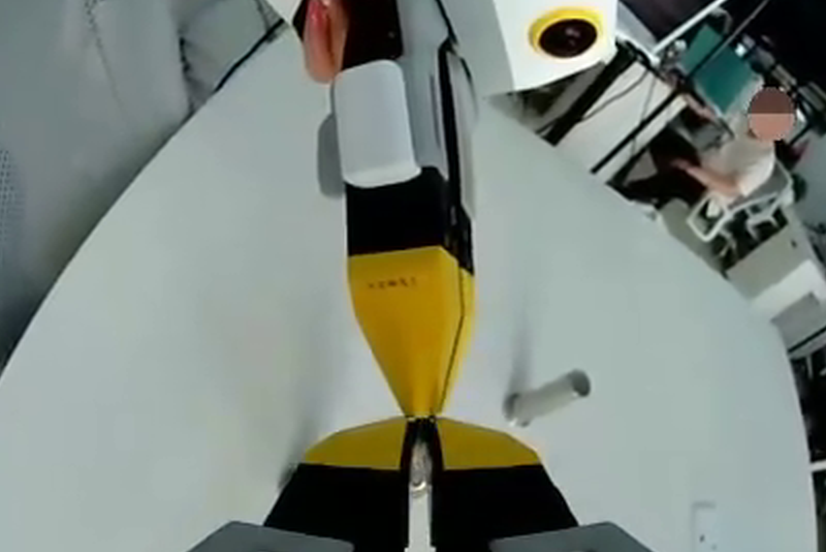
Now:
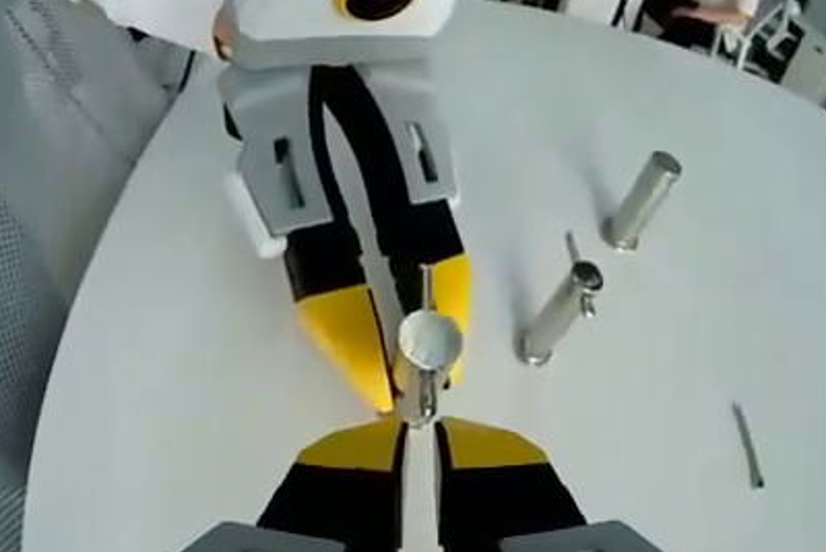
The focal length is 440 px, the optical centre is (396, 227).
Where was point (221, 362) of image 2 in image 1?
[168, 410]
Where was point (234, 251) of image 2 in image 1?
[203, 311]
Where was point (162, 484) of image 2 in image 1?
[95, 490]
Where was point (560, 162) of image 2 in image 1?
[499, 323]
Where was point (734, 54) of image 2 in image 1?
[712, 220]
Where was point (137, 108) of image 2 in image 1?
[157, 112]
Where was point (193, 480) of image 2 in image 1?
[122, 496]
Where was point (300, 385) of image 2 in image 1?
[225, 451]
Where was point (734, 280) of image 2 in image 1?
[597, 471]
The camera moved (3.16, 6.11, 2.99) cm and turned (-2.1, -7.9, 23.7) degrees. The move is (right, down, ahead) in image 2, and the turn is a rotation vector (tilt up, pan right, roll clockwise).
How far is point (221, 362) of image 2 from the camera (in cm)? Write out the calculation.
Same point in image 1: (168, 410)
Lens distortion: too large to triangulate
Depth ≈ 17.4 cm
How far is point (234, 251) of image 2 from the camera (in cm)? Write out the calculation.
Same point in image 1: (203, 311)
Lens distortion: too large to triangulate
Depth ≈ 21.4 cm
